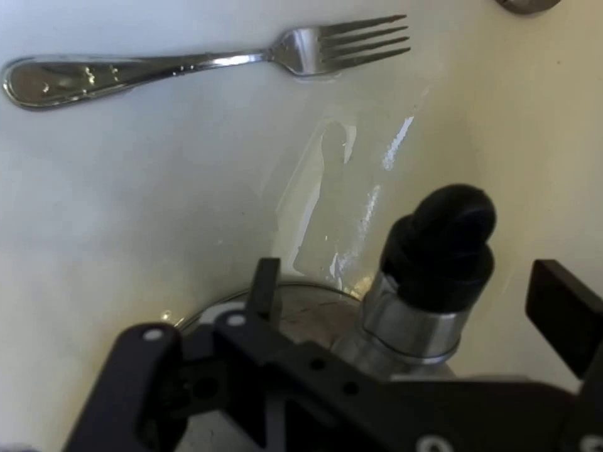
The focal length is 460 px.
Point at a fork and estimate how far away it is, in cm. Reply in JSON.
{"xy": [49, 80], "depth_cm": 22.1}
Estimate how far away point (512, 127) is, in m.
0.34
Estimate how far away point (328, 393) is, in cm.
8.3
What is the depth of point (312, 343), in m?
0.10
